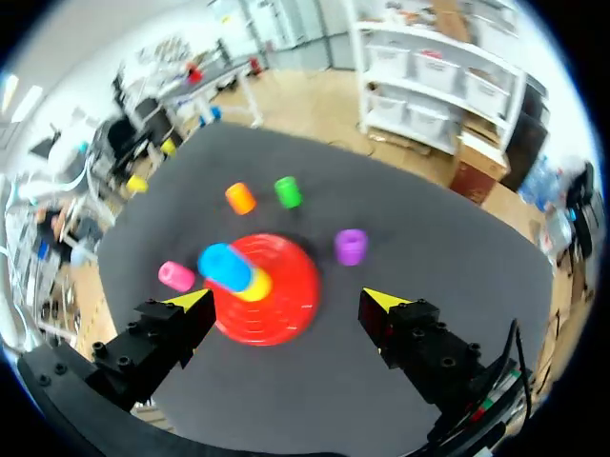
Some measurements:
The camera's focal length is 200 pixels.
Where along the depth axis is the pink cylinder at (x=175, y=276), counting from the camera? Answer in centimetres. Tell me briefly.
The pink cylinder at (x=175, y=276) sits 28 centimetres from the camera.
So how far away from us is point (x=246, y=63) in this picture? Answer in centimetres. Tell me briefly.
In camera coordinates, point (x=246, y=63) has a depth of 149 centimetres.
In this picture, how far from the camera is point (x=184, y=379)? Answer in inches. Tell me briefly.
In this image, the depth of point (x=184, y=379) is roughly 9 inches.
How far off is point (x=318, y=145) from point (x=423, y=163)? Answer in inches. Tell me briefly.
Straight-line distance, point (x=423, y=163) to point (x=318, y=145): 51 inches.
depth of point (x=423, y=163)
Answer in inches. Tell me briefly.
Point (x=423, y=163) is at a depth of 50 inches.
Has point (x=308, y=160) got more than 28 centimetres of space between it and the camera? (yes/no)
Yes.
